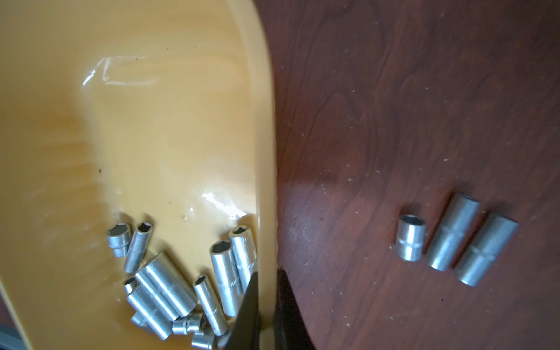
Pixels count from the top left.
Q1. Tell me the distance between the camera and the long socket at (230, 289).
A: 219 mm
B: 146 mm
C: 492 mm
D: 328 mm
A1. B

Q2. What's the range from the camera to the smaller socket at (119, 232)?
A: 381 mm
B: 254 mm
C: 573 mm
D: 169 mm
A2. D

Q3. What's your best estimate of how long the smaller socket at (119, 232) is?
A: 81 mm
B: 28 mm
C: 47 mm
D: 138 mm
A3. B

